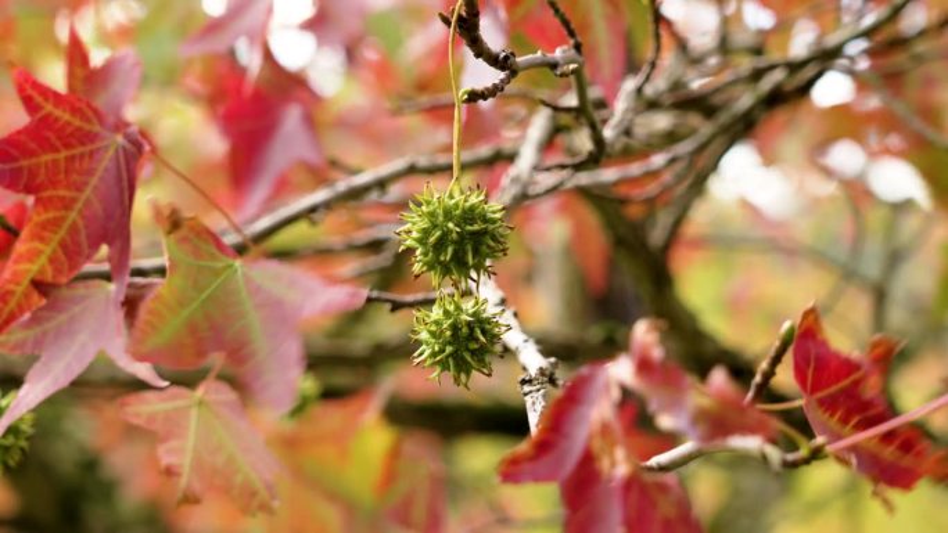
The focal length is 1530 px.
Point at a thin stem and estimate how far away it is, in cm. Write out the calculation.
Pixel: (205, 198)
Endpoints: (153, 148), (254, 245)
Size in the image = √((254 − 153)² + (245 − 148)²) = 140 px
True size ≈ 4.7 cm
Distance = focal length × true size / size in the image = 1530 × 4.7 / 140 = 51.4 cm
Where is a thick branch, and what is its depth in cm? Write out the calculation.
Pixel: (524, 355)
Endpoints: (491, 280), (535, 432)
Size in the image = √((535 − 491)² + (432 − 280)²) = 158 px
True size ≈ 4.3 cm
Distance = focal length × true size / size in the image = 1530 × 4.3 / 158 = 41.6 cm
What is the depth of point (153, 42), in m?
0.77
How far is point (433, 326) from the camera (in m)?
0.43
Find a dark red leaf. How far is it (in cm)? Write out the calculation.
Pixel: (857, 406)
Endpoints: (799, 326), (914, 485)
Size in the image = √((914 − 799)² + (485 − 326)²) = 196 px
True size ≈ 5.3 cm
Distance = focal length × true size / size in the image = 1530 × 5.3 / 196 = 41.4 cm
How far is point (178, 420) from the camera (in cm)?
50.1
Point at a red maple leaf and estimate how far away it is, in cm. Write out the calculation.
Pixel: (233, 312)
Endpoints: (155, 290), (358, 306)
Size in the image = √((358 − 155)² + (306 − 290)²) = 204 px
True size ≈ 6.3 cm
Distance = focal length × true size / size in the image = 1530 × 6.3 / 204 = 47.2 cm
